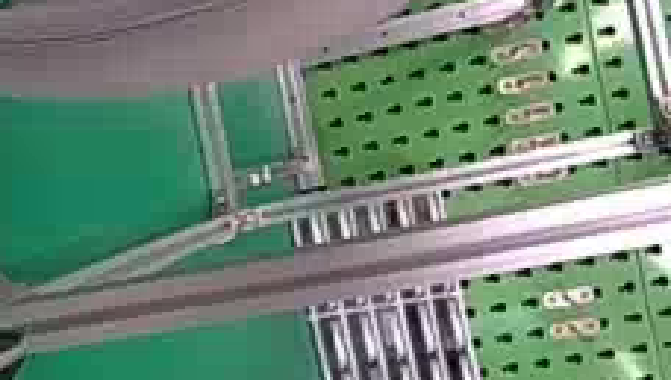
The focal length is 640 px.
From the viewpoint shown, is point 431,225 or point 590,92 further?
point 590,92

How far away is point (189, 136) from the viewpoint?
60.9cm

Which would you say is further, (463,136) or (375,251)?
(463,136)

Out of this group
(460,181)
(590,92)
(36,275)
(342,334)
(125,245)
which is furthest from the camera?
(590,92)

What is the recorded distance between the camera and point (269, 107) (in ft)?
3.100

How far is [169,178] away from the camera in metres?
0.541

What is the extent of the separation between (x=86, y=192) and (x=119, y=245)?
0.048 meters

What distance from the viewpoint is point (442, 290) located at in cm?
91.6

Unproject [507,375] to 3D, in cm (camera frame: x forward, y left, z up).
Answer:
(106.6, -28.0, -30.2)

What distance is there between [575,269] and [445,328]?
10.49 inches

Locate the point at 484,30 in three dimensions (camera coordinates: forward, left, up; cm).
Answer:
(102.6, -23.9, 25.8)

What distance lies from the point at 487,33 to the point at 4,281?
891 mm

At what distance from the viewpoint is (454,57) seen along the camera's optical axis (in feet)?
3.400

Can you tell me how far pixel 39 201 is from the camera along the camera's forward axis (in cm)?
35.0

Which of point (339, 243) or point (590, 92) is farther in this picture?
point (590, 92)

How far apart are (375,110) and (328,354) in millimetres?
399

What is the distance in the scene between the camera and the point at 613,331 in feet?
3.410

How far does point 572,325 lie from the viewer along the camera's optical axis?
1.047m

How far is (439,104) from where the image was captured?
1.046 m

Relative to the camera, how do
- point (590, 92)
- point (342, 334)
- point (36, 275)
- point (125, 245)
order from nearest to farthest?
point (36, 275)
point (125, 245)
point (342, 334)
point (590, 92)

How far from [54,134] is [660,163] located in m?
0.925

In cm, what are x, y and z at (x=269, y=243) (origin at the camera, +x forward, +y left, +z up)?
(80.9, 8.5, -6.6)

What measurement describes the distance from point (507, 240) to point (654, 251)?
0.912m
